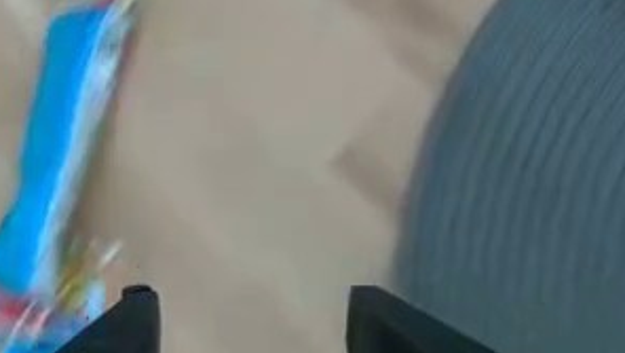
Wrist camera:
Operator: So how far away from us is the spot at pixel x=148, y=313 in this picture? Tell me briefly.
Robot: About 9.1 cm from the camera.
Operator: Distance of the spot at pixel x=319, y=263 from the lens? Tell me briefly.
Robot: 23.9 cm or so.
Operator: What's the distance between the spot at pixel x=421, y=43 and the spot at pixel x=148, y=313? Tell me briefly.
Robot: roughly 17.6 cm
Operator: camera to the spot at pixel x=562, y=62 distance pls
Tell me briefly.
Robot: About 23.5 cm.
